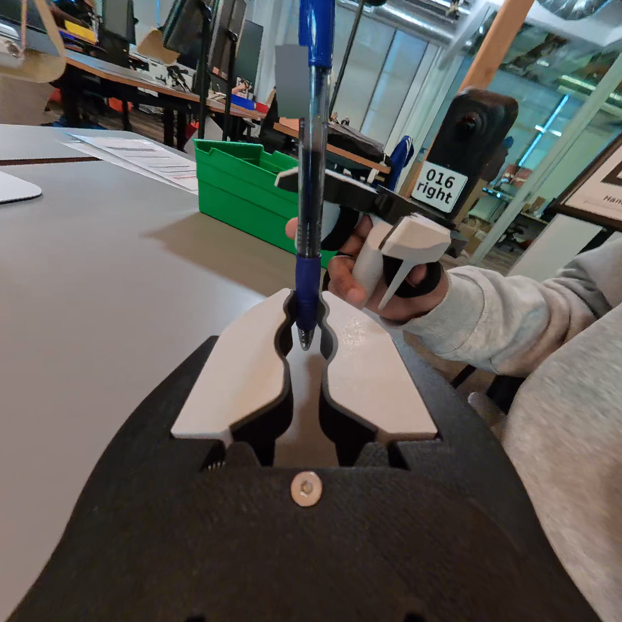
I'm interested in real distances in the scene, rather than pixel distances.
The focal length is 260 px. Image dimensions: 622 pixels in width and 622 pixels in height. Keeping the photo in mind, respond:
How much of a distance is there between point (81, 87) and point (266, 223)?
2.517 metres

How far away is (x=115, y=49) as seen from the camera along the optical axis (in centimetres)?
248.7

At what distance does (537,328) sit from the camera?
280 mm

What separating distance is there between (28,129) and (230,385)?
29.06 inches

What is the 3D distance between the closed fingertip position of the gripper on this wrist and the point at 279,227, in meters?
0.282

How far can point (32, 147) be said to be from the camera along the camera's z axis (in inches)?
16.82

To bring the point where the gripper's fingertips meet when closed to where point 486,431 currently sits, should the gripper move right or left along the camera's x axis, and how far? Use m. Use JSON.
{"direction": "right", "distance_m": 0.044}

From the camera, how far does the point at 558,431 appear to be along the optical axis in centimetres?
21.7

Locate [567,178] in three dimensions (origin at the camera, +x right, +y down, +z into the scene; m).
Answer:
(3.479, -1.791, 3.541)

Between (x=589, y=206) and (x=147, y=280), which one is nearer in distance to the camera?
(x=147, y=280)

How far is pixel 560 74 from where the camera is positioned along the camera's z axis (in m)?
3.807

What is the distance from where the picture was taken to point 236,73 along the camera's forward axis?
184.59 inches

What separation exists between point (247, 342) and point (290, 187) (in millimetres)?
99

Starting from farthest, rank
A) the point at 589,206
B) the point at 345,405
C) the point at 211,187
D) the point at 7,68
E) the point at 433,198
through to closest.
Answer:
the point at 589,206 > the point at 211,187 > the point at 7,68 > the point at 433,198 > the point at 345,405

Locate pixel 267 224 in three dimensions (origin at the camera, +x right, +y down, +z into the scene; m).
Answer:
(-0.066, -0.133, 0.400)

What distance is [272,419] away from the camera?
7.0 centimetres

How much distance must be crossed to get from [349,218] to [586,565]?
283mm

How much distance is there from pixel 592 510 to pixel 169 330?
0.347 metres

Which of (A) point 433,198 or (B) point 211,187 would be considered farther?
(B) point 211,187

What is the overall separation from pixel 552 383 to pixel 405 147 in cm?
205.4

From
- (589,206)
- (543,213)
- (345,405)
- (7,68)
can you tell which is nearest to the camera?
(345,405)

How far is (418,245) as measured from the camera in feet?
0.402

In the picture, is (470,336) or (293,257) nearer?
(470,336)

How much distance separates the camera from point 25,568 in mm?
106

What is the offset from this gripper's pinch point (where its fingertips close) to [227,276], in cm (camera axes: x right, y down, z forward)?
(-9.9, -3.2, 16.9)

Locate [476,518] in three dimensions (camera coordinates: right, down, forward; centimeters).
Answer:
(2.9, 3.6, 4.6)

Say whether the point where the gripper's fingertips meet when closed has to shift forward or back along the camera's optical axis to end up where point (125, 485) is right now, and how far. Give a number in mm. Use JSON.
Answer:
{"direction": "back", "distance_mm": 90}
